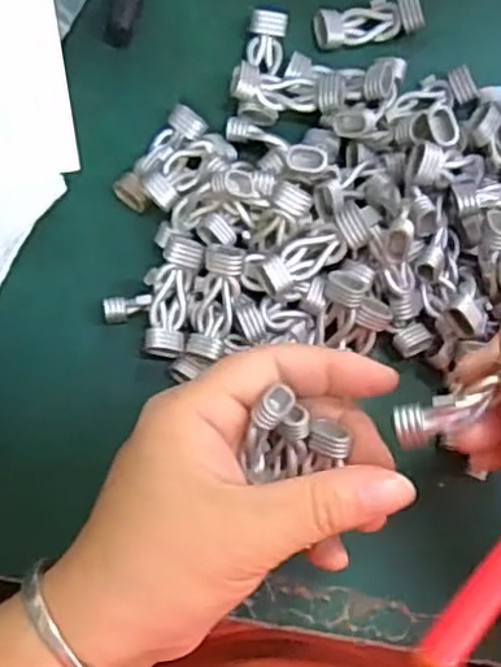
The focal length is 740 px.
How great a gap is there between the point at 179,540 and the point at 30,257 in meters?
0.147

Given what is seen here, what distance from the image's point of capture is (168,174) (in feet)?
0.960

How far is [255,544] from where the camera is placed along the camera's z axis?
21.3 cm

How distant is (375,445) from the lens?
24.6 cm

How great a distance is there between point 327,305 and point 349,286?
1.2 centimetres

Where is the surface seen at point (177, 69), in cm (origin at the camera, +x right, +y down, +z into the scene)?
(-3.0, -10.8, 32.6)

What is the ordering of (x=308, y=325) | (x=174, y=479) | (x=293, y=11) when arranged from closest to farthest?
(x=174, y=479) < (x=308, y=325) < (x=293, y=11)

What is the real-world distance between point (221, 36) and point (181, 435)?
0.186 m

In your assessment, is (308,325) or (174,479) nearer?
(174,479)

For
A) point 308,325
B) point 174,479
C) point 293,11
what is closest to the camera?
point 174,479

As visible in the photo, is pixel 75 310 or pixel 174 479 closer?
pixel 174 479

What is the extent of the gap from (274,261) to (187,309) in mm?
40

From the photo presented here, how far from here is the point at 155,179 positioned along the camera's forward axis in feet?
0.954

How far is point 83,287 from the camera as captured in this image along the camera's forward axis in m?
0.306

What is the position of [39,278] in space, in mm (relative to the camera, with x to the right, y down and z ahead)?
(-85, -21, 305)

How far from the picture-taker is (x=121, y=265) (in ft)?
1.010

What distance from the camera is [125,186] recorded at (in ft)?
0.999

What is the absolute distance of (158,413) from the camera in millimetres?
231

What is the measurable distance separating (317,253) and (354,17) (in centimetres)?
10.9

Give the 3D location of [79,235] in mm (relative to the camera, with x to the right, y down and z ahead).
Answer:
(-69, -38, 307)

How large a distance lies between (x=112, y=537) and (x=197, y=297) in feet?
0.363

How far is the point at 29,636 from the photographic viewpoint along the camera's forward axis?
21.1 cm
